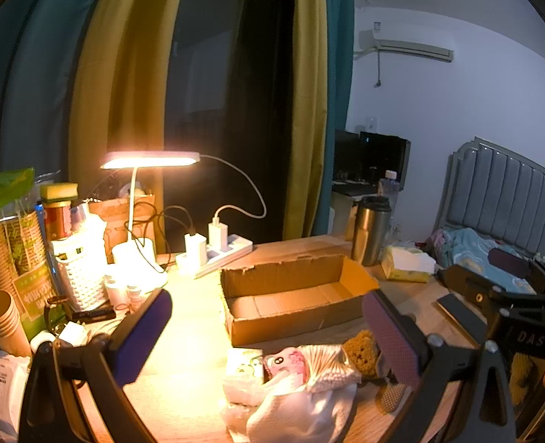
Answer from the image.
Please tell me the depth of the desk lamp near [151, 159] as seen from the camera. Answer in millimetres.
269 millimetres.

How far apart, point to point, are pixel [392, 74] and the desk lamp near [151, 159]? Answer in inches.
92 inches.

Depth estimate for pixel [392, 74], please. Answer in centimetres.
165 centimetres.

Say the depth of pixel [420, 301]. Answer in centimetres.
41 centimetres.

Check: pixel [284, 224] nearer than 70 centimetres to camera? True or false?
False.

